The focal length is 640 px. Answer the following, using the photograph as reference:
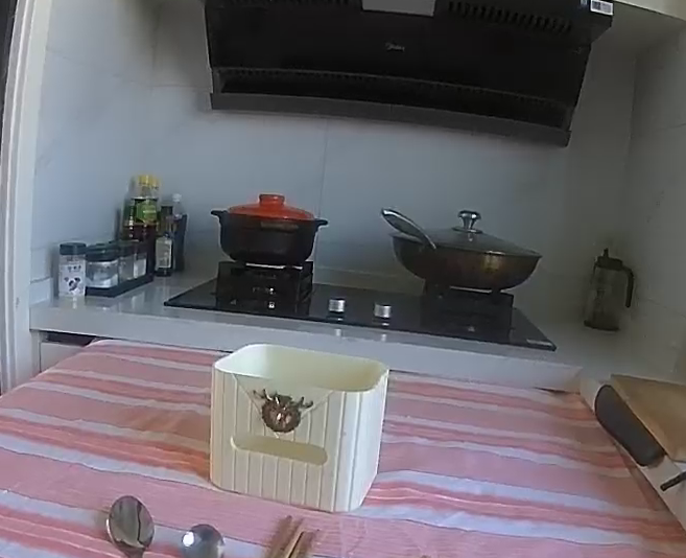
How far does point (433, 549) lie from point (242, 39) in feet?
4.122

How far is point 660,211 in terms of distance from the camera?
4.288 feet

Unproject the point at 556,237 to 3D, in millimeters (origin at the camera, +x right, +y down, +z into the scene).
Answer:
(550, -119, 1606)

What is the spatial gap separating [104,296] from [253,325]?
14.20 inches

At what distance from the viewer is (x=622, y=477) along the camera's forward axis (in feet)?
2.380

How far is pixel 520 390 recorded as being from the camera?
1.059 metres

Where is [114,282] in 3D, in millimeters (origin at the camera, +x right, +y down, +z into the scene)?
(-478, -3, 1289)

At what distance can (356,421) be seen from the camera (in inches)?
22.75

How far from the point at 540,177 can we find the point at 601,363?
64.6 cm

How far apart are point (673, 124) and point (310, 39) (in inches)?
32.90

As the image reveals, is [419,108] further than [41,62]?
Yes

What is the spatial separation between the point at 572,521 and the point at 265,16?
1.241 meters

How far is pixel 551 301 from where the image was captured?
1.622 m

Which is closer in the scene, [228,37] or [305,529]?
[305,529]

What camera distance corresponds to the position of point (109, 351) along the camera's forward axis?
1.039 meters

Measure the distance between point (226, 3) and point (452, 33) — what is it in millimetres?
512

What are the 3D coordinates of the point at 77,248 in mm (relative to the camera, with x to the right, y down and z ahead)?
(-517, -74, 1186)

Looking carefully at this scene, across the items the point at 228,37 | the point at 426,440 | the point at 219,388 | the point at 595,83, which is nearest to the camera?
the point at 219,388

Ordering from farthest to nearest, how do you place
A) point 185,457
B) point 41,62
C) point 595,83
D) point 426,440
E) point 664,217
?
point 595,83
point 664,217
point 41,62
point 426,440
point 185,457

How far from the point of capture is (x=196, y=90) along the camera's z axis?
1.643 meters

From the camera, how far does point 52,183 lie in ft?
3.885

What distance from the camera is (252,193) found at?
1664 millimetres

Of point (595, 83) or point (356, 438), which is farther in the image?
point (595, 83)
